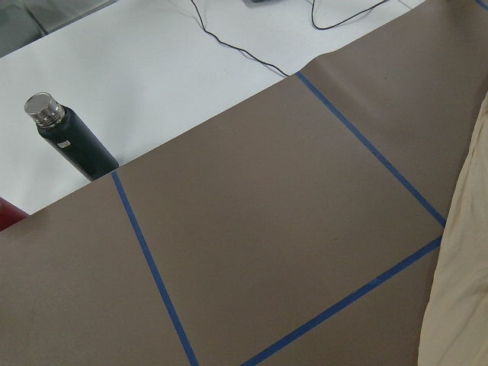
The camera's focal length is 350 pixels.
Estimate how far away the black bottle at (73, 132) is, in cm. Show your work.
Real size ≈ 6.9 cm
Edge pixels: (55, 149), (84, 123)
Apparent size = √((84 - 55)² + (149 - 123)²) = 39 px
Distance = focal length × real size / apparent size = 350 × 6.9 / 39 = 61.9 cm
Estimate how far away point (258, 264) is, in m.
0.528
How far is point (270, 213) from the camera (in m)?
0.565
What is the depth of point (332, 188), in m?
0.568
